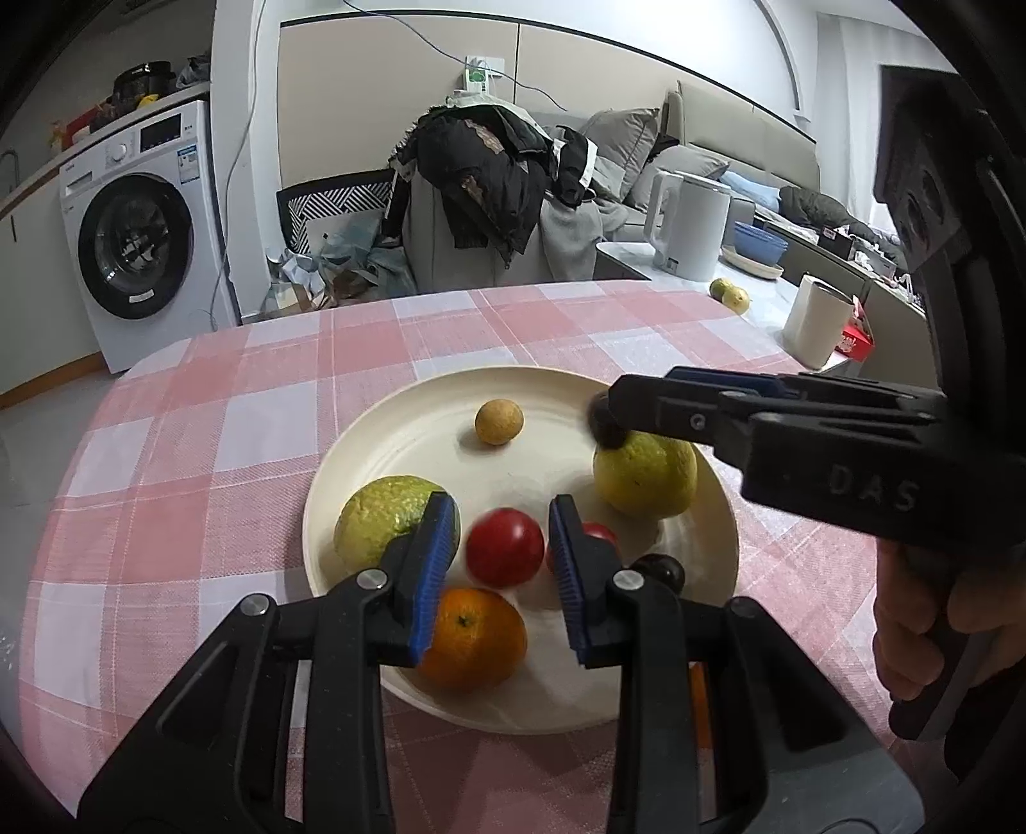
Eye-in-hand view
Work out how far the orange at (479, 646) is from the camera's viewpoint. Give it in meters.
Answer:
About 0.108 m from the camera.
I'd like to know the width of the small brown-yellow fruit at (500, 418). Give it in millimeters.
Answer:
Somewhere near 26 mm.
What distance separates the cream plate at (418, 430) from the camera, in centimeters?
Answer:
Maybe 21.6 cm.
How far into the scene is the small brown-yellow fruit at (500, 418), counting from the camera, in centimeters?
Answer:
Looks like 20.9 cm.
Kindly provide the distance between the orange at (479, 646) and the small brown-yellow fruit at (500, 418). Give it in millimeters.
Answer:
123 mm
